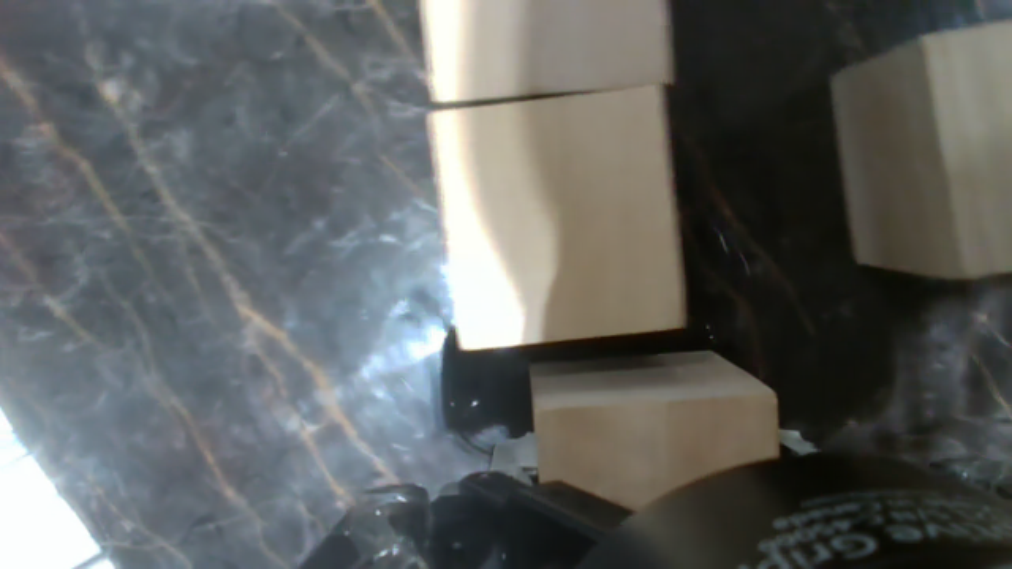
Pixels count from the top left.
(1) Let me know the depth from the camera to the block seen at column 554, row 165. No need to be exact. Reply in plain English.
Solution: The block seen at column 554, row 165 has a depth from the camera of 176 mm.
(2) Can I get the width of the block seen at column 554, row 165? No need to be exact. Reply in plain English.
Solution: Measured across, the block seen at column 554, row 165 comes to 57 mm.
